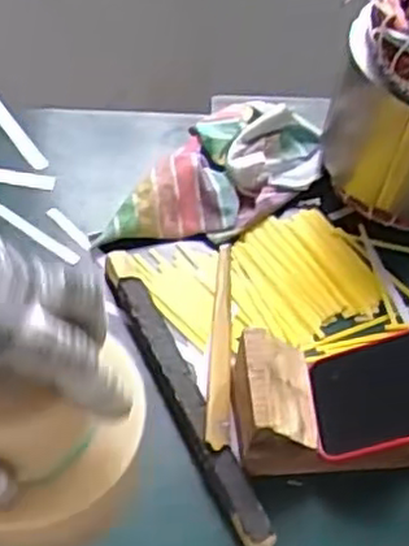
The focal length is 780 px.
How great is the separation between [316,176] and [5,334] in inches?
19.21

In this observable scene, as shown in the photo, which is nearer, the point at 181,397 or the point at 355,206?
the point at 181,397

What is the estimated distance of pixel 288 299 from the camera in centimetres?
64.8

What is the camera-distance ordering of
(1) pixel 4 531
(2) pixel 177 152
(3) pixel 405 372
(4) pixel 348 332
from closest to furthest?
1. (1) pixel 4 531
2. (3) pixel 405 372
3. (4) pixel 348 332
4. (2) pixel 177 152

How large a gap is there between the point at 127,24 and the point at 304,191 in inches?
38.94

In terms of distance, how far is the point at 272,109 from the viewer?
0.750m

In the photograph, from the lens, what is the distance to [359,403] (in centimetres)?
56.7

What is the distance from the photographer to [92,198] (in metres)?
0.688

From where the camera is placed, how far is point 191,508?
0.527 metres

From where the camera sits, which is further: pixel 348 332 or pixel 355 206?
pixel 355 206

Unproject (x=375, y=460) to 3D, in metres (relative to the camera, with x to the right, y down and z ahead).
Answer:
(0.121, 0.133, 0.555)

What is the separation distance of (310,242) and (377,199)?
63mm

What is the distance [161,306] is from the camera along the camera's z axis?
2.069ft

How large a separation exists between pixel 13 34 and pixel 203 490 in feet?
3.928

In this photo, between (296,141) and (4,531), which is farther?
(296,141)

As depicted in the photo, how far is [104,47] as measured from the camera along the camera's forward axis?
63.64 inches

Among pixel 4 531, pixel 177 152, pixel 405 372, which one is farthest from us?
pixel 177 152

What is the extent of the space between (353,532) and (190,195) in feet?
1.016

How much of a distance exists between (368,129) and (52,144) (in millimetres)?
284

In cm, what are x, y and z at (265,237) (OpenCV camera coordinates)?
(5.1, -2.8, 69.6)

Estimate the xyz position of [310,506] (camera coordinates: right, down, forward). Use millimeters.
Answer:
(75, 163, 541)

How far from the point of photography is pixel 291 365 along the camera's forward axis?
55.1cm

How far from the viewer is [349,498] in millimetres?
552
